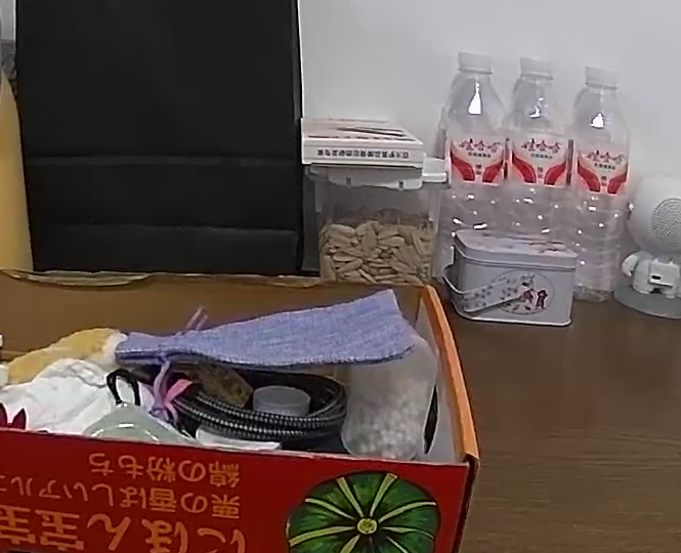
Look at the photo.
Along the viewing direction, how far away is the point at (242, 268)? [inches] It's roughly 26.1 in from the lens.
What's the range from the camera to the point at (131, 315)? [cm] Roughly 49.8 cm from the viewpoint.
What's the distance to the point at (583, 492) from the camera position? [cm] Close to 39.3 cm.
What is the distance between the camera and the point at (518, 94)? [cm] That's 72.2 cm.
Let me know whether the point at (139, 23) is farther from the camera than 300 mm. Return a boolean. true
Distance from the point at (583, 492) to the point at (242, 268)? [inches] About 14.6 in.
